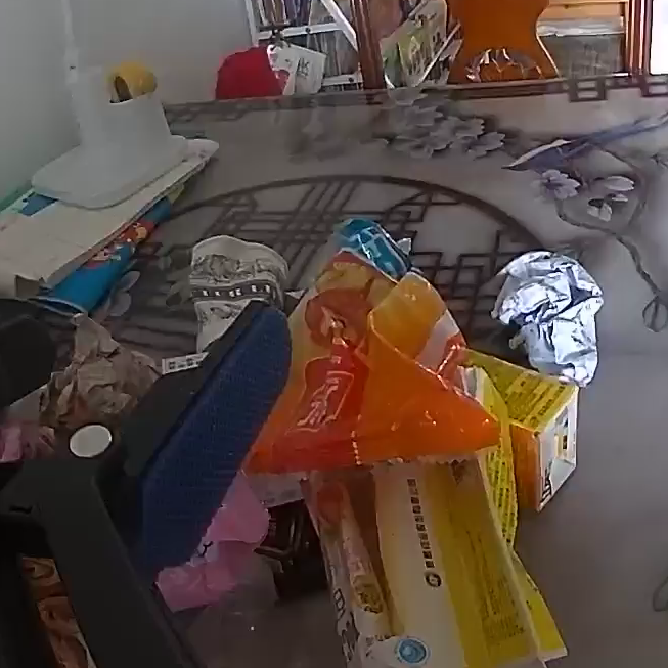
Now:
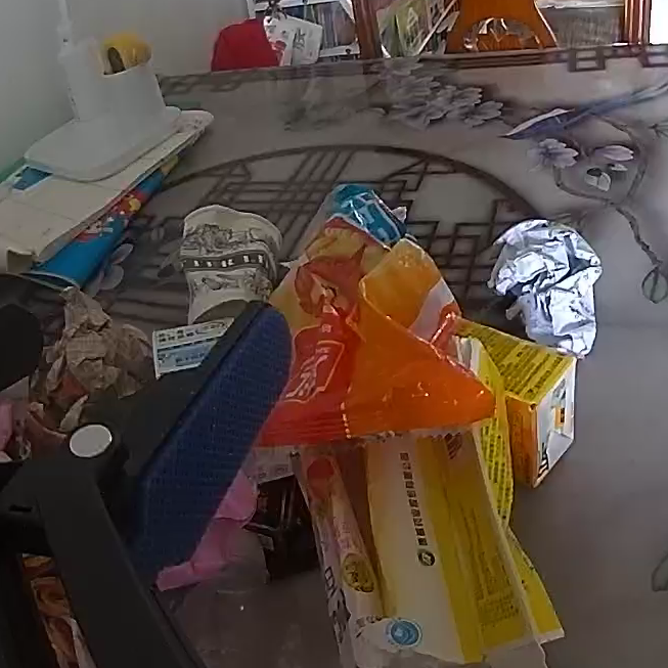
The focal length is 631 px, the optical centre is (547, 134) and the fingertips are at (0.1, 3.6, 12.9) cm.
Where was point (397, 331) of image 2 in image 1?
[404, 362]
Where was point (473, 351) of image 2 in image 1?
[477, 381]
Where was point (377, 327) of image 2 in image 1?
[386, 358]
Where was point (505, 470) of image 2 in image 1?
[510, 495]
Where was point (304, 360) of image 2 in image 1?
[314, 389]
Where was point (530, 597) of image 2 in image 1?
[534, 617]
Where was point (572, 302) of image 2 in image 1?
[574, 331]
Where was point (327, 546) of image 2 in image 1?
[337, 569]
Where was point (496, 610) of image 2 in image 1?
[501, 629]
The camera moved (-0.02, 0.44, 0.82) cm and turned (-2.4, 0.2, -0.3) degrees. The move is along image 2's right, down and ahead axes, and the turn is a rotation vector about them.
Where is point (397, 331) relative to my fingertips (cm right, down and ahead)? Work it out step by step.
Match in image 1: (404, 362)
Lens distortion: too large to triangulate
Depth ≈ 19.2 cm
Right of the camera ≈ -4.8 cm
Down from the camera ≈ 6.4 cm
From the fingertips = (right, down, depth) - fingertips = (-4.8, 6.4, 19.2) - (0.1, 3.6, 12.9) = (-4.9, 2.8, 6.3) cm
Between the fingers? no
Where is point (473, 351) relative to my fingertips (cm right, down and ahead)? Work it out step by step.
Match in image 1: (477, 381)
Lens distortion: too large to triangulate
Depth ≈ 21.3 cm
Right of the camera ≈ -2.6 cm
Down from the camera ≈ 7.7 cm
From the fingertips = (right, down, depth) - fingertips = (-2.6, 7.7, 21.3) - (0.1, 3.6, 12.9) = (-2.7, 4.1, 8.4) cm
Between the fingers? no
